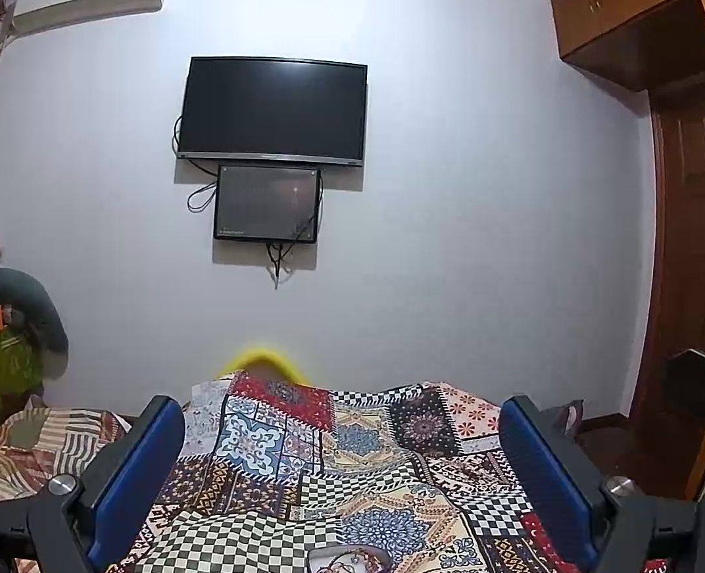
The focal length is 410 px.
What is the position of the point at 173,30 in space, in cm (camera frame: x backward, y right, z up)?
(-138.7, -77.5, 112.6)

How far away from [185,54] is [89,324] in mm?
1235

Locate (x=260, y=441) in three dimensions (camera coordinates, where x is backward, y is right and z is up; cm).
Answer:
(-72.4, -17.7, -29.7)

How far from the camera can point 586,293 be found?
186.9 centimetres

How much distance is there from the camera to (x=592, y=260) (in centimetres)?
185.3

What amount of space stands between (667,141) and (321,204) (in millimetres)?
1977

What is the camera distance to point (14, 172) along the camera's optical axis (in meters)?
1.317

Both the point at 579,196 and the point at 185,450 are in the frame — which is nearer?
the point at 185,450

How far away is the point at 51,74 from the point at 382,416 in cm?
200.0

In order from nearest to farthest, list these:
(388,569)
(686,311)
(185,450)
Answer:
(388,569) → (185,450) → (686,311)

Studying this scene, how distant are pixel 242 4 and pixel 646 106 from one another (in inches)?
90.28

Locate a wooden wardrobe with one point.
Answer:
[696, 233]

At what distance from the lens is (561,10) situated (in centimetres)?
159.2

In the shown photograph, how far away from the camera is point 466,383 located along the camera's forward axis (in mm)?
1800

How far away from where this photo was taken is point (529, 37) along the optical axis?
5.445 feet

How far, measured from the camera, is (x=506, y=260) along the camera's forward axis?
1759 mm

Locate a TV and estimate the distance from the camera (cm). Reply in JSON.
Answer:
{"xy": [273, 110], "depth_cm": 145.0}

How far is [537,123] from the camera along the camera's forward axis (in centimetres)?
171.6

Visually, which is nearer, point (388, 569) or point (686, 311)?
point (388, 569)

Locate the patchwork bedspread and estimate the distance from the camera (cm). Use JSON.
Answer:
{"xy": [275, 457], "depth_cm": 70.4}
